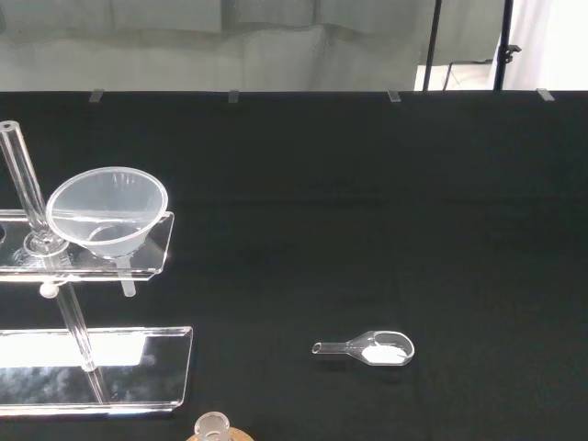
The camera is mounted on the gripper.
1. Tell me the distance from the viewpoint to the stand near 91,367. I need it in mm. Tell me briefly.
Roughly 571 mm from the viewpoint.
2. What's the distance from my viewpoint to the funnel near 107,210 in mm? Answer in a sentence.
It's 470 mm away.
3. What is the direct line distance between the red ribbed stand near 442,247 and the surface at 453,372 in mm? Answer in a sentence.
I can't find the red ribbed stand in this picture.
